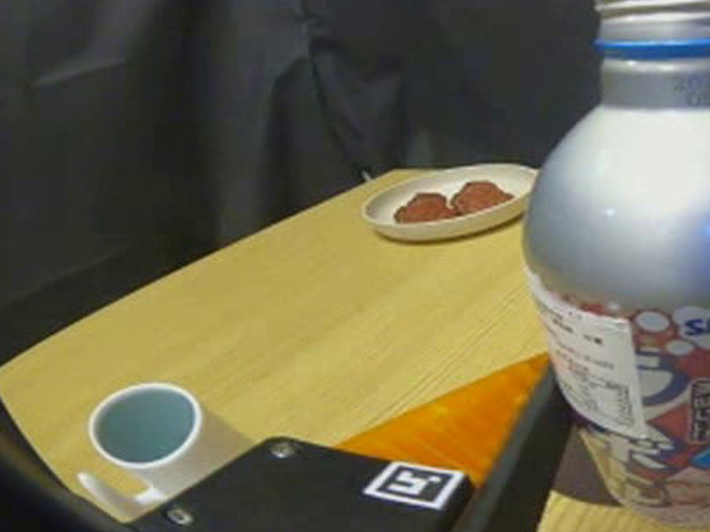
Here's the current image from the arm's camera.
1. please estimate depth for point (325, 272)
0.613m
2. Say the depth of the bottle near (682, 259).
0.080m
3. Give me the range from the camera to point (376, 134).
0.988m
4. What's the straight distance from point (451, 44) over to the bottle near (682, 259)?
0.876m
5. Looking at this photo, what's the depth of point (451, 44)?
0.856m
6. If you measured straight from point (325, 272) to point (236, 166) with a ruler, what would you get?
0.461m
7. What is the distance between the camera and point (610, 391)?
0.107m
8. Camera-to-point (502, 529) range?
0.096m
